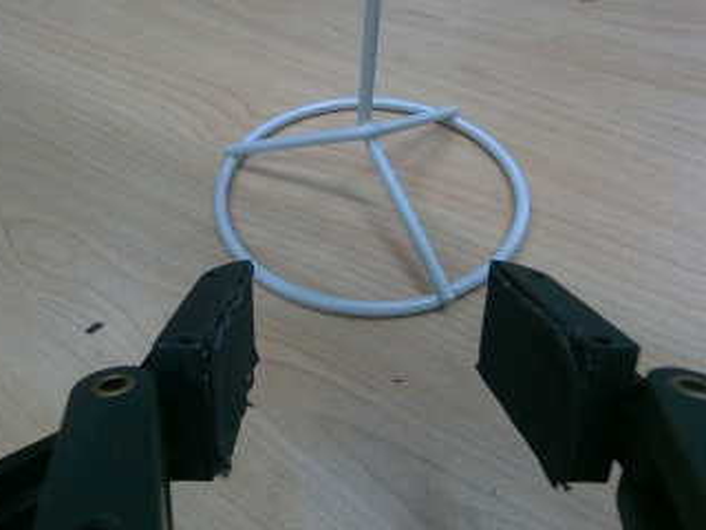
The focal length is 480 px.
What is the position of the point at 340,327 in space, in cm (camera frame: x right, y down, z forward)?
(-0.5, 2.2, 17.0)

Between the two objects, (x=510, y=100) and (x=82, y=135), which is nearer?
(x=82, y=135)

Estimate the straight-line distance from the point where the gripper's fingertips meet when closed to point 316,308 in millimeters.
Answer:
63

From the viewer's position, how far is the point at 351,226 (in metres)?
0.20

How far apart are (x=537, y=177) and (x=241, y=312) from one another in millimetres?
176

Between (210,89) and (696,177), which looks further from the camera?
(210,89)

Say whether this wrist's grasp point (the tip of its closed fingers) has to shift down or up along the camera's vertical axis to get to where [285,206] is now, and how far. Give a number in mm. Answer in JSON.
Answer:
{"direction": "up", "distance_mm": 32}

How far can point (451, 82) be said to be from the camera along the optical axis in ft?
0.90

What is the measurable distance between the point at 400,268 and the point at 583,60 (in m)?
0.20

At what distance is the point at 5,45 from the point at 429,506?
1.208ft

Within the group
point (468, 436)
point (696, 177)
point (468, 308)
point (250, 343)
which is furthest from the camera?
point (696, 177)

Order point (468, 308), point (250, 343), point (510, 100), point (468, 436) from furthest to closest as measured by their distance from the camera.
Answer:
point (510, 100)
point (468, 308)
point (468, 436)
point (250, 343)

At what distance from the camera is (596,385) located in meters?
0.07

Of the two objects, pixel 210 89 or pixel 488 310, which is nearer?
pixel 488 310

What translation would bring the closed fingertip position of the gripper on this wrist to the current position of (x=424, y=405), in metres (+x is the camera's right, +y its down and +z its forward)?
(0.020, 0.038, 0.040)

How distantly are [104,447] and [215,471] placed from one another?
2.4 cm

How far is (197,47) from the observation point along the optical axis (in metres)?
0.30

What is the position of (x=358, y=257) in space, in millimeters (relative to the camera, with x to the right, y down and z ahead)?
(2, -3, 191)

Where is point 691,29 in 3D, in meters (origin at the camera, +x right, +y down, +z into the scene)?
(0.217, -0.151, 0.317)

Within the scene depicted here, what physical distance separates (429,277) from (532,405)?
9.2cm

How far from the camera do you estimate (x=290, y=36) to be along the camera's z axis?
310 millimetres

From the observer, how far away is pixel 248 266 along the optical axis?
0.10m

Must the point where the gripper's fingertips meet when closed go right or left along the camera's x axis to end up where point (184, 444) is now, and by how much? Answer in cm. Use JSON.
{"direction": "left", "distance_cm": 2.9}

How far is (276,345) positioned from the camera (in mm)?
164

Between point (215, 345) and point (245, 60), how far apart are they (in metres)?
0.26

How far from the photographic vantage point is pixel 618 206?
211 millimetres

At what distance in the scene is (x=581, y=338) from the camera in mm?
73
